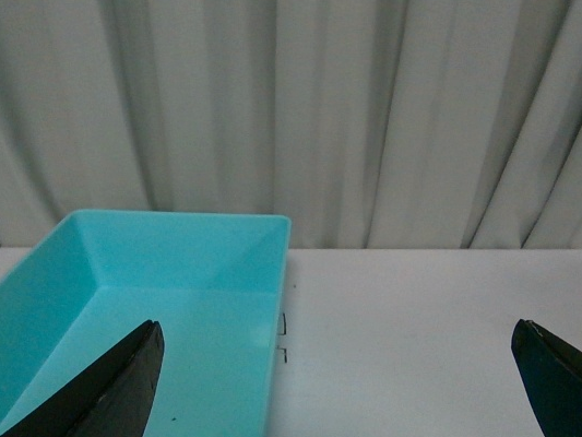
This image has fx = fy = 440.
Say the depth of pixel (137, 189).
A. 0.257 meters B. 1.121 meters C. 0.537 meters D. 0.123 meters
C

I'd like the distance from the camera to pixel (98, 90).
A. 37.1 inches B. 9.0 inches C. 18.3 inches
C

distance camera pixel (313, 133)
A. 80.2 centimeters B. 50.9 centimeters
B

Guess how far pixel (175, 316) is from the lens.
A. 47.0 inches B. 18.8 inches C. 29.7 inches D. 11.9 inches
B

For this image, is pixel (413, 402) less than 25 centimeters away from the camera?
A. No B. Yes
A

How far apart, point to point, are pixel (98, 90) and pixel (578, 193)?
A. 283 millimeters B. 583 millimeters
B

